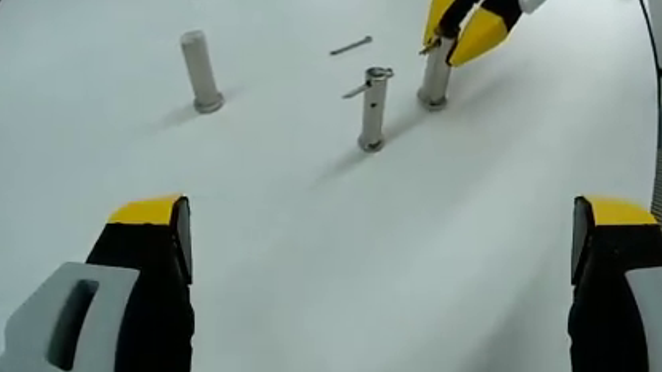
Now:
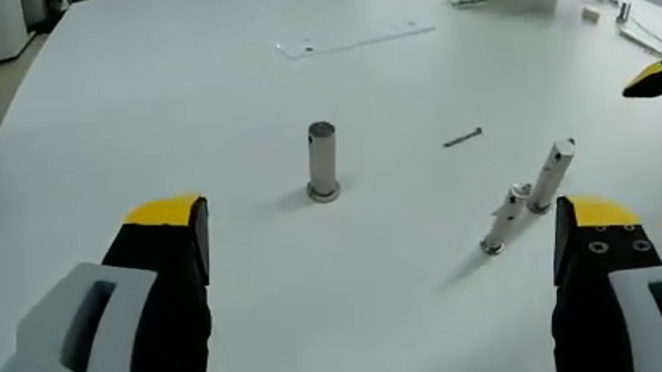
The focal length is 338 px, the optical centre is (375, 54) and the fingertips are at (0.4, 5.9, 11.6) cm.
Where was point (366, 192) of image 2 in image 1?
[248, 101]
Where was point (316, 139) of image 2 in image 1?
[186, 50]
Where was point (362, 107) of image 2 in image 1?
[257, 31]
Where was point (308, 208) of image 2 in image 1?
[192, 120]
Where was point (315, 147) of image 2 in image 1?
[189, 59]
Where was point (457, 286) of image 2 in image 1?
[330, 183]
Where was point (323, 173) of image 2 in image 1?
[202, 84]
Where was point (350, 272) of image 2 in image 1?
[224, 174]
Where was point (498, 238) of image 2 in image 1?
[373, 133]
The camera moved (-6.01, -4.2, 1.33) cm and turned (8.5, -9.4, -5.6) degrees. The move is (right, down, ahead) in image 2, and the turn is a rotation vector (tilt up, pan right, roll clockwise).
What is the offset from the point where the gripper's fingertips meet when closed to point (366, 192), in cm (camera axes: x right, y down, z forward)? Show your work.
Match in image 1: (248, 101)
Lens distortion: too large to triangulate
Depth by eye ≈ 26.1 cm
Right of the camera ≈ -0.8 cm
Down from the camera ≈ 11.3 cm
Offset = (right, down, depth) - fingertips = (-0.8, 11.3, 26.1) - (0.4, 5.9, 11.6) = (-1.2, 5.4, 14.5) cm
Between the fingers? no
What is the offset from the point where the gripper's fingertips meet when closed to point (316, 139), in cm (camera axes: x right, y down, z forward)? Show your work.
Match in image 1: (186, 50)
Lens distortion: too large to triangulate
Depth by eye ≈ 22.5 cm
Right of the camera ≈ -4.1 cm
Down from the camera ≈ 5.8 cm
Offset = (right, down, depth) - fingertips = (-4.1, 5.8, 22.5) - (0.4, 5.9, 11.6) = (-4.5, -0.1, 10.9) cm
Between the fingers? no
